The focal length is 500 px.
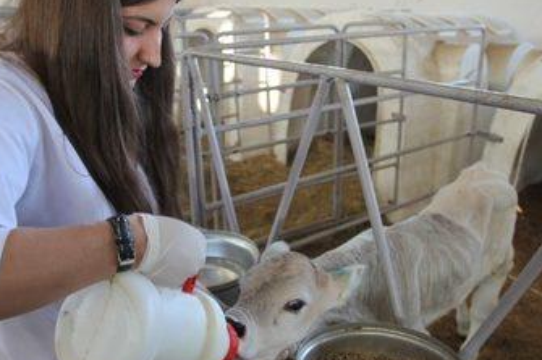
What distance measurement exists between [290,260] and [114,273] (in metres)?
1.23

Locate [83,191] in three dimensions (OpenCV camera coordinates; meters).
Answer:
(-0.37, 0.02, 0.98)

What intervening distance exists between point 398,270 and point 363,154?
2.76 feet

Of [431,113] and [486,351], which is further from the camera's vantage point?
[431,113]

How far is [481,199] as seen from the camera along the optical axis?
2.97m

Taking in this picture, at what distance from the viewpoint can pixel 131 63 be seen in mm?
1162

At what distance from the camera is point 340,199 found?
4.90 m

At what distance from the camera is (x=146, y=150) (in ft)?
4.39

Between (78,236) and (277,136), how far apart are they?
20.9 ft

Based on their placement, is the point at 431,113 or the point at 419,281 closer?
the point at 419,281

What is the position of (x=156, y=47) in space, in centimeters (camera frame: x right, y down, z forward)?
(-26, -30, 114)

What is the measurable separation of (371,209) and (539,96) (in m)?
2.80

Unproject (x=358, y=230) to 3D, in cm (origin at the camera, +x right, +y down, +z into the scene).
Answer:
(87, 51, 500)

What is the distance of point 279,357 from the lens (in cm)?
187

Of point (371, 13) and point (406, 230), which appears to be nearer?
point (406, 230)

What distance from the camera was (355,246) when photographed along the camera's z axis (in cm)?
253

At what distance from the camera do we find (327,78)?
2.01m

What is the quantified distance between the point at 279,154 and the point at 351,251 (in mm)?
4531

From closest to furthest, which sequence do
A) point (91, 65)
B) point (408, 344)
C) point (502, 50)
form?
point (91, 65) < point (408, 344) < point (502, 50)

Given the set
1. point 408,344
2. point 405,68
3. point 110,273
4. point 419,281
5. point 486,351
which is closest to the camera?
point 110,273

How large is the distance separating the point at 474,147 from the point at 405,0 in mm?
3662

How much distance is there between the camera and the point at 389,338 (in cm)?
166

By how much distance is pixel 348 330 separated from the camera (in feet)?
5.50
